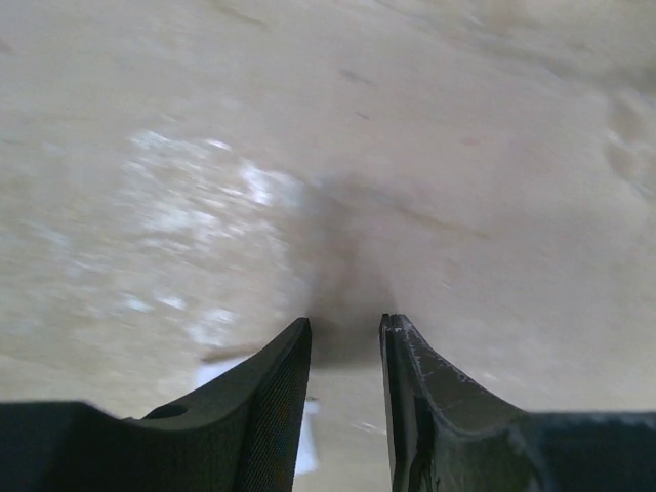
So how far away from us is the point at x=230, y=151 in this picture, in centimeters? It's about 14.2 cm away.
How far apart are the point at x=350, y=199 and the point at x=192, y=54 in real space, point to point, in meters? Roughly 0.064 m in a straight line.
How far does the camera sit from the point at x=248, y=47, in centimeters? Approximately 13.5 cm.
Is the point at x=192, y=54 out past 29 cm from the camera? Nope.
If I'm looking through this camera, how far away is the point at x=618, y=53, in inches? About 5.1 in.
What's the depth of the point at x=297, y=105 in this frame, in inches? Roughly 5.4 in.
